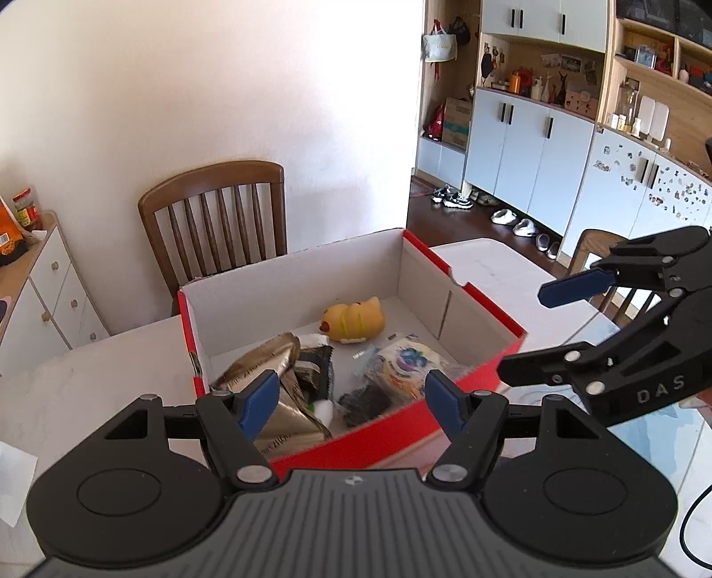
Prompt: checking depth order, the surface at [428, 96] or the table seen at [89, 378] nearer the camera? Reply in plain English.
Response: Going with the table seen at [89, 378].

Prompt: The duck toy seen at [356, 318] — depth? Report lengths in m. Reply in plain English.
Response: Around 0.382 meters.

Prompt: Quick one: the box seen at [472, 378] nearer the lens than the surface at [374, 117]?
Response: yes

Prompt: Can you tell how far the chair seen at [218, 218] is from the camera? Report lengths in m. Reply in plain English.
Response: 0.991 meters, roughly.

